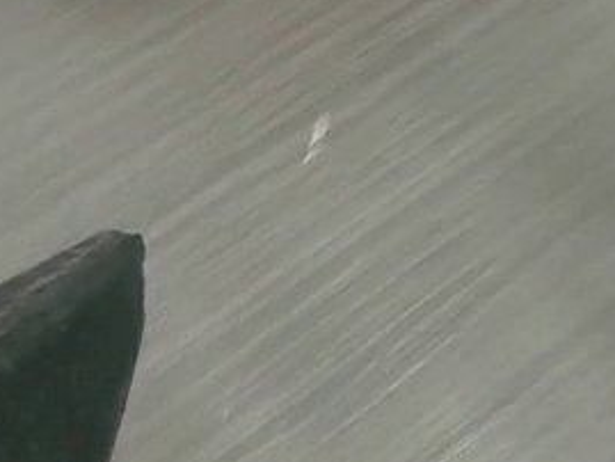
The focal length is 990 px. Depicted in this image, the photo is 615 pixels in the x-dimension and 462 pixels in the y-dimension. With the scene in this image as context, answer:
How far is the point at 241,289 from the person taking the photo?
43.2cm

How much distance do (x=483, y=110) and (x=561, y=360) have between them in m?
0.118

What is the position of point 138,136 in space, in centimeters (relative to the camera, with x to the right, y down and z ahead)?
(-7.5, -4.4, 45.8)

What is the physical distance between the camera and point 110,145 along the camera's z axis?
0.458 meters

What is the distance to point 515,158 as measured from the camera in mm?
440

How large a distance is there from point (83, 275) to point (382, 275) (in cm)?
30.4

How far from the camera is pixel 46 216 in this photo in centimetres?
45.0

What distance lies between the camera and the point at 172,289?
1.427 feet

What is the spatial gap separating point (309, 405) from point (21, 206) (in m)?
0.154

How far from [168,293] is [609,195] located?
0.197 metres

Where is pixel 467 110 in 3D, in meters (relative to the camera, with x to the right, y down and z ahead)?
(0.074, -0.055, 0.449)

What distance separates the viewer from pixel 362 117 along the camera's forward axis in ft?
1.483

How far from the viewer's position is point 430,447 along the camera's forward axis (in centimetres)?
40.6

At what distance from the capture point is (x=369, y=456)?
0.407 meters

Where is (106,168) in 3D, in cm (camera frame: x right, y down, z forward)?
(-8.8, -2.9, 45.5)

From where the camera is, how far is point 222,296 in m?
0.432
